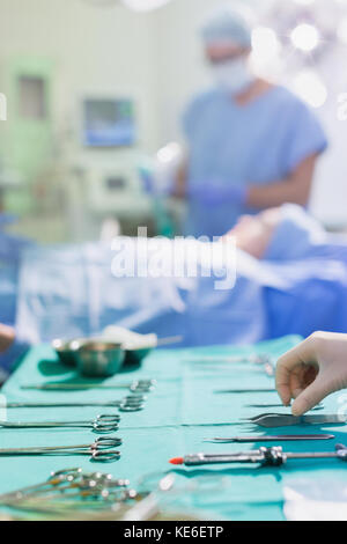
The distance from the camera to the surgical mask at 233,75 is 426.1 centimetres.
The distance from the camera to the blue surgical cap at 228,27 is 414.1 centimetres.
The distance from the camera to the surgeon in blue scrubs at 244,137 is 430.8 centimetres.
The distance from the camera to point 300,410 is 209.9 centimetres.
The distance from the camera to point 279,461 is 195.1 centimetres.
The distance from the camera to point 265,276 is 302.9 centimetres.
